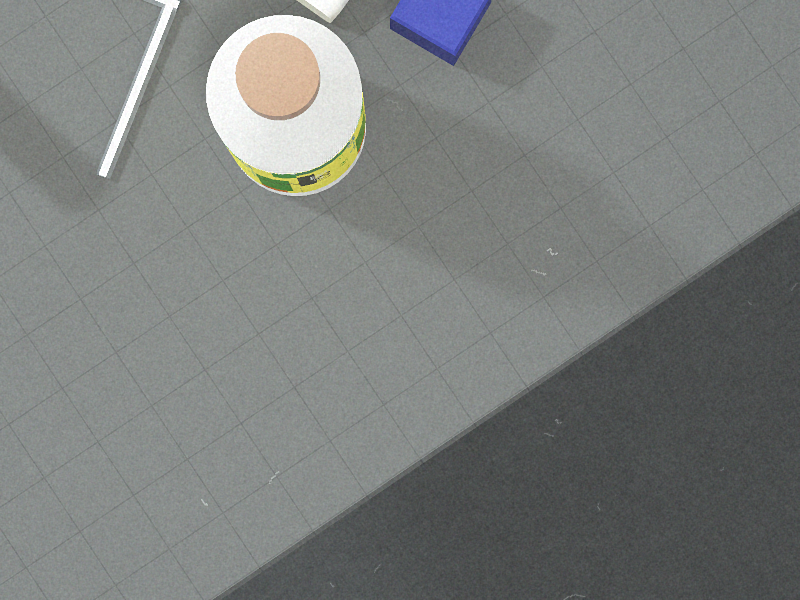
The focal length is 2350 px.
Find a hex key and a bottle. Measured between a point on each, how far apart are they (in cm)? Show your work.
Hex key: at (138, 85), depth ≈ 98.8 cm
Bottle: at (288, 104), depth ≈ 83.7 cm
Offset in the image plane ≈ 7.3 cm
Depth offset = 98.8 - 83.7 = 15.1 cm
Total distance = sqrt(offset in the image plane^2 + depth offset^2) = sqrt(7.3^2 + 15.1^2) = 16.8 cm
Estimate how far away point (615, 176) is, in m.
0.991
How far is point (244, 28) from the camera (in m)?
0.884
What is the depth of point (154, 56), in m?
0.989
